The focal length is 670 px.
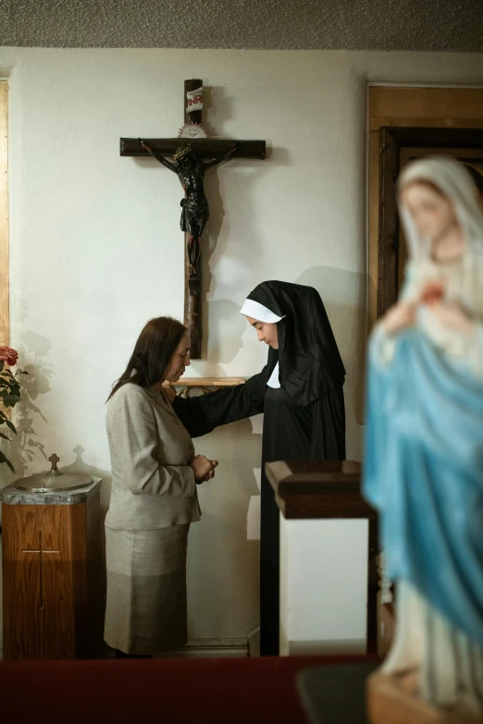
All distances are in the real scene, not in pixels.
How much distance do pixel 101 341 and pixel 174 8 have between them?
172cm

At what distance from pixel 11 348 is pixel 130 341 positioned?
64cm

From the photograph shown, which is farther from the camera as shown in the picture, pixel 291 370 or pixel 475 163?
pixel 475 163

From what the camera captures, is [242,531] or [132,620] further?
[242,531]

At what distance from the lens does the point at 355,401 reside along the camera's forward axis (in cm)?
376

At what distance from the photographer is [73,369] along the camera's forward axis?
145 inches

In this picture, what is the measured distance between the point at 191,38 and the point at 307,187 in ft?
3.23

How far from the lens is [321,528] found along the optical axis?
1.88 m

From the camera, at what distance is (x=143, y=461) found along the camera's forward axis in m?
2.76

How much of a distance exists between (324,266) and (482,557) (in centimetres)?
266

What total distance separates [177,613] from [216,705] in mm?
1244

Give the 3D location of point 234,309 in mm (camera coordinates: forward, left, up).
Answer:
(3693, 39, 293)

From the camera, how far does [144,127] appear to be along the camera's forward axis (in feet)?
12.0

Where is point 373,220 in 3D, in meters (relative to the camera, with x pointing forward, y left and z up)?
(3.73, -0.74, 0.79)

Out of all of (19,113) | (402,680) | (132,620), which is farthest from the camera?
(19,113)

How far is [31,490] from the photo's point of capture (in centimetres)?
324

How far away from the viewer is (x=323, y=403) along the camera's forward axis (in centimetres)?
300

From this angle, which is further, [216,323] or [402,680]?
[216,323]

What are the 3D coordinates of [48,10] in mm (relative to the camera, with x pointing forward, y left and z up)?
(3221, 934, 1702)

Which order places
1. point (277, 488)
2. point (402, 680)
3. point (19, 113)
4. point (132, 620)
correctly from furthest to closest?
point (19, 113) > point (132, 620) > point (277, 488) > point (402, 680)

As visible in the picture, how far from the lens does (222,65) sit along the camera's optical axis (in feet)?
11.9

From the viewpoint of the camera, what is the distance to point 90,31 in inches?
135

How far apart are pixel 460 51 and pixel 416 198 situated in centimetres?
299
